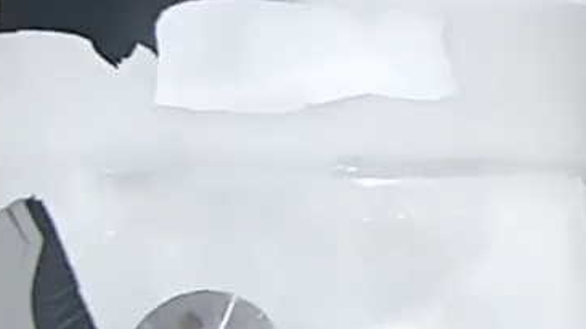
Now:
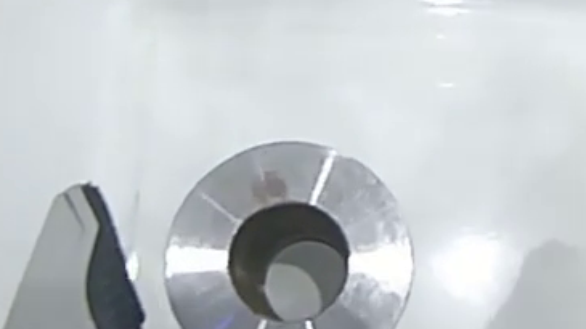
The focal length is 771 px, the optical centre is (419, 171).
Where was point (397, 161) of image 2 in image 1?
[281, 290]
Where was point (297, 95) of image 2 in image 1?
[212, 243]
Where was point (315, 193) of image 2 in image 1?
[222, 325]
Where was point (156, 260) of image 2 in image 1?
out of view
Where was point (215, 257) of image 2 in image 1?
out of view
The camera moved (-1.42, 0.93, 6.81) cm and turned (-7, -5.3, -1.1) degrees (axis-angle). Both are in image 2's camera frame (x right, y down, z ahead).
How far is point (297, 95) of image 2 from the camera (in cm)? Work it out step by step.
Same point in image 1: (212, 243)
Lens distortion: small
Corrected for the turn = (212, 243) rotated by (7, 5.3, 1.1) degrees = (287, 145)
Disparity in y = 145 − 95 = 50 px
Pixels from centre = 145 − 171 = -26 px
Depth = (focal length × move down − pixels from centre × move ahead) / disparity = (771 × 0.93 − (-26) × 6.81) / 50 = (717.03 − (-177.06)) / 50 = 894.09 / 50 = 17.9 cm
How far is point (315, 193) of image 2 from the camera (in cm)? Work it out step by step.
Same point in image 1: (222, 325)
Lens distortion: small
Corrected for the turn = (222, 325) rotated by (7, 5.3, 1.1) degrees = (297, 224)
Disparity in y = 224 − 193 = 31 px
Pixels from centre = 224 − 171 = 53 px
Depth = (focal length × move down − pixels from centre × move ahead) / disparity = (771 × 0.93 − 53 × 6.81) / 31 = (717.03 − 360.93) / 31 = 356.1 / 31 = 11.5 cm
